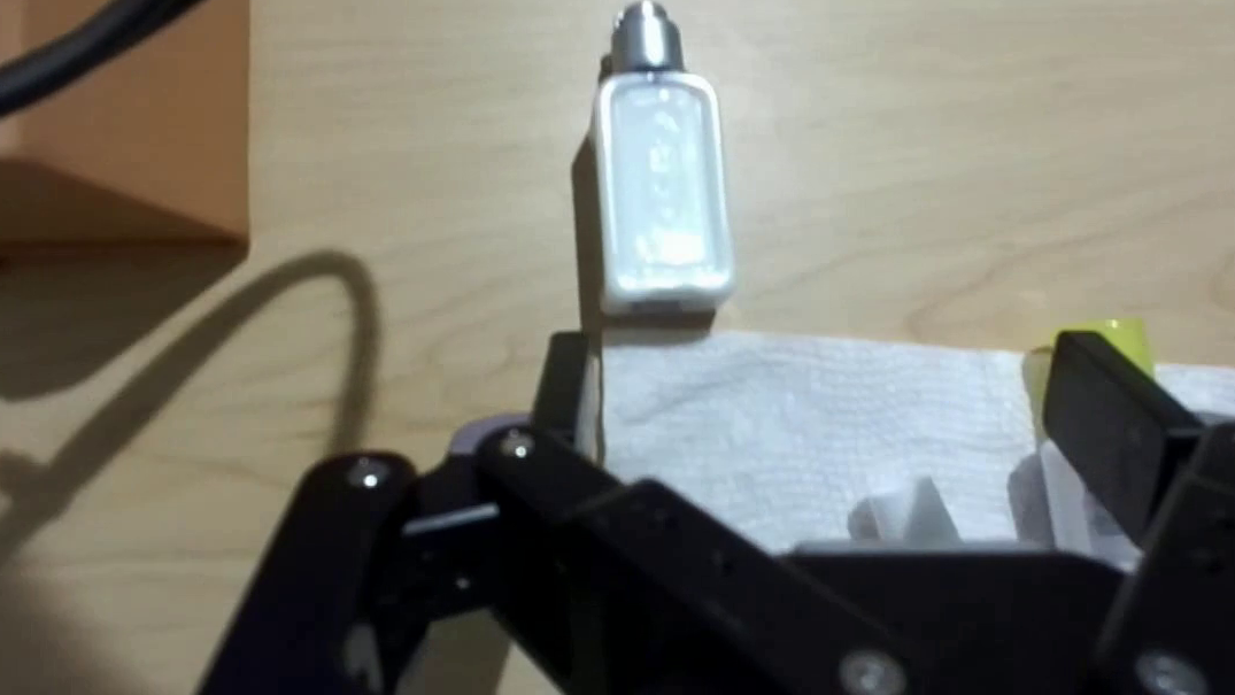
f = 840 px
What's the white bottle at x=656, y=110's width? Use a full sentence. The physical width of the white bottle at x=656, y=110 comes out to 30 millimeters.
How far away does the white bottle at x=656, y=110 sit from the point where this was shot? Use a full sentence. The distance between the lens and the white bottle at x=656, y=110 is 201 millimeters.
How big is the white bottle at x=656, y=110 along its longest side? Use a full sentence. Tip to tip, the white bottle at x=656, y=110 measures about 78 millimeters.
